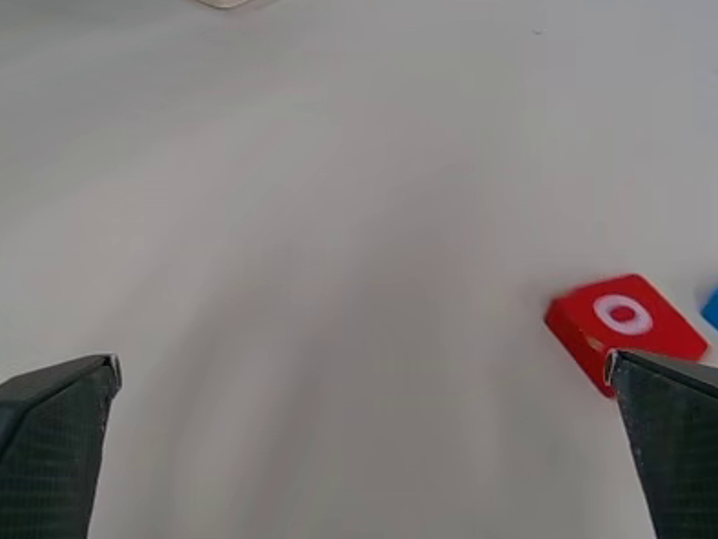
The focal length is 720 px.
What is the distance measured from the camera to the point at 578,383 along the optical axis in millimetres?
190

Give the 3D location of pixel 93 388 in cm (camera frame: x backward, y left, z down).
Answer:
(-9.4, 3.5, 1.6)

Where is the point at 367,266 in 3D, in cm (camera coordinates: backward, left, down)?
(-21.9, -0.2, 0.0)

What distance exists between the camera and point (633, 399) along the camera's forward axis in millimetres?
100

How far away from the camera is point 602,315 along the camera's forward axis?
0.649 ft

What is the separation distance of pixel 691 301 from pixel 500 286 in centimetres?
5.8

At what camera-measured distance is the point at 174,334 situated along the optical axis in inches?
7.53

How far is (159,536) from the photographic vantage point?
0.145 metres

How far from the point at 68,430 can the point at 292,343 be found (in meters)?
0.112

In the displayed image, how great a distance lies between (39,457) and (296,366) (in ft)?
0.379

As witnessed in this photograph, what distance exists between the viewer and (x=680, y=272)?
0.228 meters

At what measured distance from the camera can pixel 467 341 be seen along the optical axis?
0.653ft

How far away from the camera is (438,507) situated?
157 mm

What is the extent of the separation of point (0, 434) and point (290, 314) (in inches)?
5.28

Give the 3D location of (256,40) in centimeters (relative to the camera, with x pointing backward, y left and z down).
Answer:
(-32.4, 4.6, -10.0)

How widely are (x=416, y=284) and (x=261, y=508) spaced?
86 mm

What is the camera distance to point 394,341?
0.197 m

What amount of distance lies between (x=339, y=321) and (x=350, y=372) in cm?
1.9
